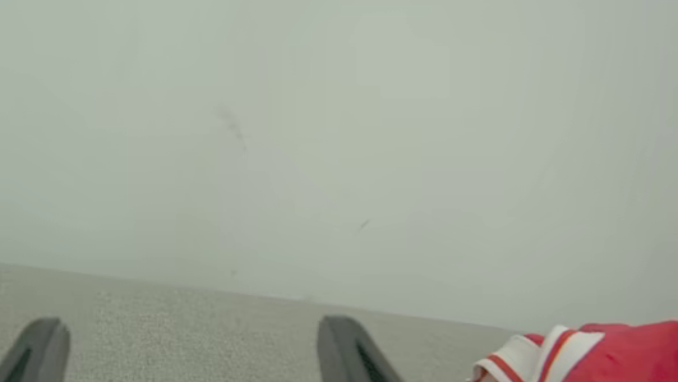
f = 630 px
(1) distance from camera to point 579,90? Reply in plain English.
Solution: The range from the camera to point 579,90 is 69.5 cm.
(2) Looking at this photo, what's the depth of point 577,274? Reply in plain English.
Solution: The depth of point 577,274 is 77.4 cm.
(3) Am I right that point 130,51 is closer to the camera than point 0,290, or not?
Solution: nope
